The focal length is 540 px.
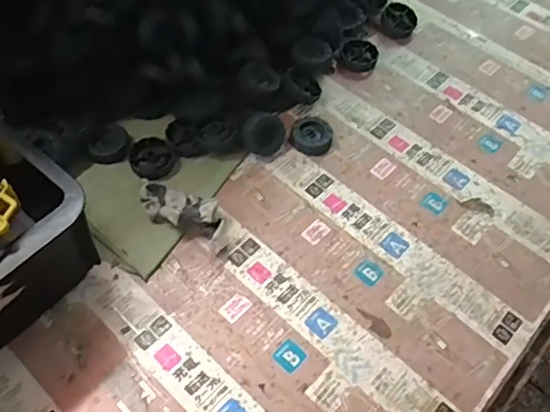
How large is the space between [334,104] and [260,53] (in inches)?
3.45

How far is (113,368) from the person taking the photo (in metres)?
0.39

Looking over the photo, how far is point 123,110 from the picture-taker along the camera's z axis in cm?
49.7

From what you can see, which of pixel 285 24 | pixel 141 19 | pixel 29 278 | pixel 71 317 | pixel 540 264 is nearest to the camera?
pixel 29 278

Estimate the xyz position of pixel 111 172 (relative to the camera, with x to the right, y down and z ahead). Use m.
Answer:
(-0.141, -0.029, 0.469)

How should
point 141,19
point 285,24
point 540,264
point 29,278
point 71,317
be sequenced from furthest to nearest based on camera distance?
1. point 285,24
2. point 141,19
3. point 540,264
4. point 71,317
5. point 29,278

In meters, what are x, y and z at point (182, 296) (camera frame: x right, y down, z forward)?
(-0.071, 0.070, 0.419)

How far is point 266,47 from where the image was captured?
528 mm

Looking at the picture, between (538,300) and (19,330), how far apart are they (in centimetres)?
39.2

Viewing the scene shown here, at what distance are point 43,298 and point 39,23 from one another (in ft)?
0.76

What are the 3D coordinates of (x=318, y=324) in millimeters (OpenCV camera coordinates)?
(33, 90, 412)

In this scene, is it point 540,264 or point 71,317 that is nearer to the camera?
point 71,317

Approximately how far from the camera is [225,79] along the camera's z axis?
0.52 metres

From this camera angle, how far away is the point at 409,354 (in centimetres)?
40.2

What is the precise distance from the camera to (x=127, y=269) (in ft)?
1.40

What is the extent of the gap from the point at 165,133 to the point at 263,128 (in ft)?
0.30

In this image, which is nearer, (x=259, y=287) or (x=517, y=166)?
(x=259, y=287)

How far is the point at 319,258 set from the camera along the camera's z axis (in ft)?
1.47

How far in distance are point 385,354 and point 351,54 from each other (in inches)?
12.27

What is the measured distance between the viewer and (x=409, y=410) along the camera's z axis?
1.244 ft

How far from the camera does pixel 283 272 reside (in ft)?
1.43

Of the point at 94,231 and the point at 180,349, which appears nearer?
the point at 180,349

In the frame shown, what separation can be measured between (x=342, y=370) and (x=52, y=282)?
21.7 cm
